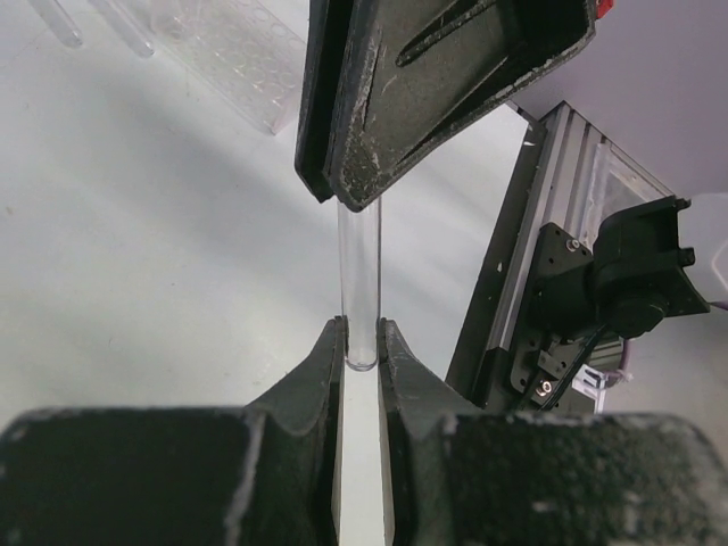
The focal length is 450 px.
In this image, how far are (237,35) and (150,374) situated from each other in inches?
11.95

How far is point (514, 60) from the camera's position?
0.121m

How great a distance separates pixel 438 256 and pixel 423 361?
0.101 m

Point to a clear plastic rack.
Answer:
[233,46]

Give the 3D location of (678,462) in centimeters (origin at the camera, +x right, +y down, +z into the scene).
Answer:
(2.2, 1.3, 3.2)

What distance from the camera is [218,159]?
34.8cm

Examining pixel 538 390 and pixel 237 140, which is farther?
pixel 538 390

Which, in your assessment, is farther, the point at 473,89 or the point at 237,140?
the point at 237,140

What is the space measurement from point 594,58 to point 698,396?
0.416m

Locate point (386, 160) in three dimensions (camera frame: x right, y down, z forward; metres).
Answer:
(0.005, -0.030, 0.115)

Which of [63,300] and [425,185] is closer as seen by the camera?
[63,300]

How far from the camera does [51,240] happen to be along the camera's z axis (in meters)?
0.279

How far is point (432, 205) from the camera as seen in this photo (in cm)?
42.9

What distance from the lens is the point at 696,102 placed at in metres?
0.525

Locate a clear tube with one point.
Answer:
[361, 273]

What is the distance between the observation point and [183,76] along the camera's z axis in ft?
1.177

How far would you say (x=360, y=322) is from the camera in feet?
0.477

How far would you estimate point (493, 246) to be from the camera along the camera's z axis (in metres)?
0.450

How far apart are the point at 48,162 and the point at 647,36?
59.6cm
